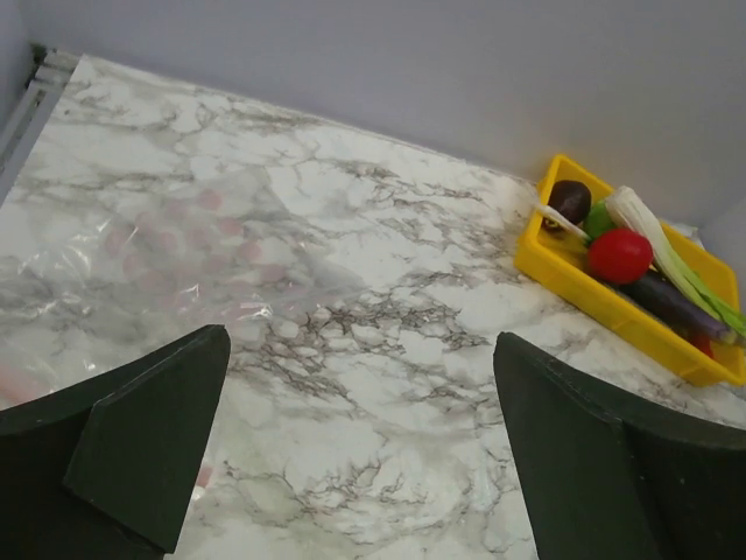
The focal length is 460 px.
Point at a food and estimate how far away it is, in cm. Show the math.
Pixel: (620, 256)
Opposite edges: (592, 242), (647, 270)
Size in the image = sqrt((647 - 592)**2 + (270 - 242)**2) = 62 px
Real size ~ 8.2 cm
Distance = focal length * real size / size in the image = 460 * 8.2 / 62 = 60.8 cm
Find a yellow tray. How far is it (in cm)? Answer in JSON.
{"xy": [553, 259], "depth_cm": 61.3}
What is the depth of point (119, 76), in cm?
58.1
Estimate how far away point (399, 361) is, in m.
0.52
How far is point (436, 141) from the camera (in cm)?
73.6
